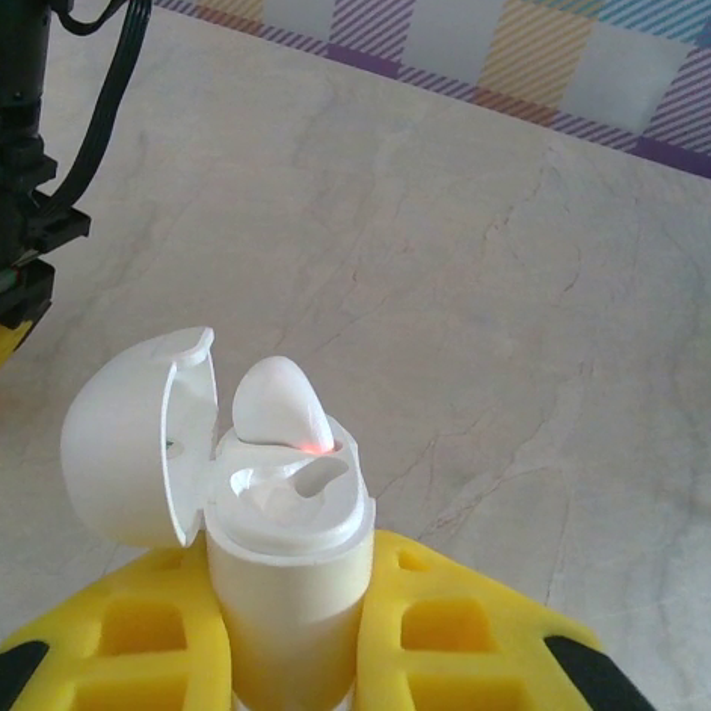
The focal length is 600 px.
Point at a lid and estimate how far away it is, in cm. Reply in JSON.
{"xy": [141, 423], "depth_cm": 6.1}
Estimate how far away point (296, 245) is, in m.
0.396
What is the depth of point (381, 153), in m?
0.491
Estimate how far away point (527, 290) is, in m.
0.389
